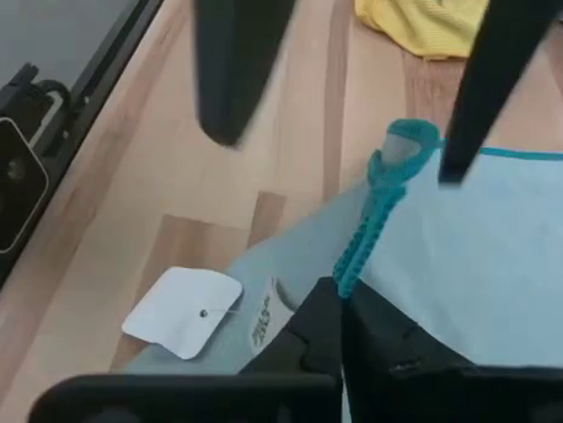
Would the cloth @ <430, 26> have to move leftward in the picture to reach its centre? yes
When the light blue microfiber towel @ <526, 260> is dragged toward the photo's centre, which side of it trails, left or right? right
